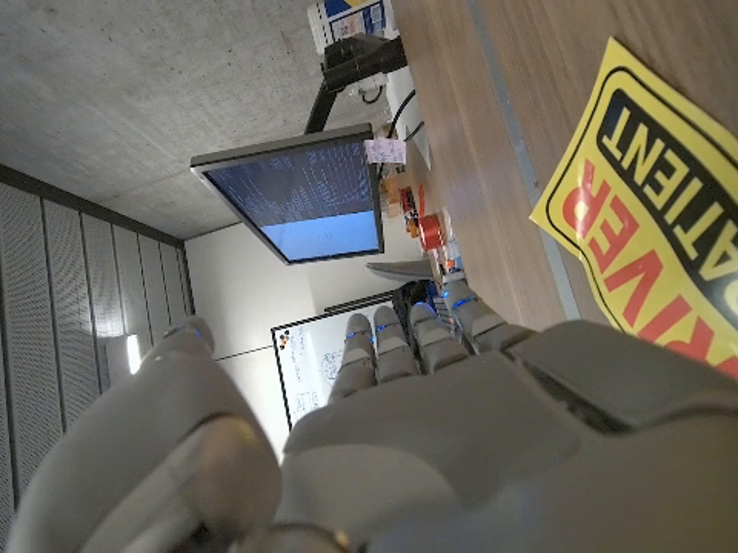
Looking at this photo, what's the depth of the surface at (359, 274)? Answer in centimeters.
230.3 cm from the camera.
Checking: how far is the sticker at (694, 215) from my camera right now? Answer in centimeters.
Roughly 14.7 cm.
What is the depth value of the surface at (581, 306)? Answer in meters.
I'd estimate 0.241 m.
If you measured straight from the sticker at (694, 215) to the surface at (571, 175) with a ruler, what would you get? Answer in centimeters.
Roughly 7.4 cm in a straight line.
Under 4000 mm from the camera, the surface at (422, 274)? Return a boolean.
true
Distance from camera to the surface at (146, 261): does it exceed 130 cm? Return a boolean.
true
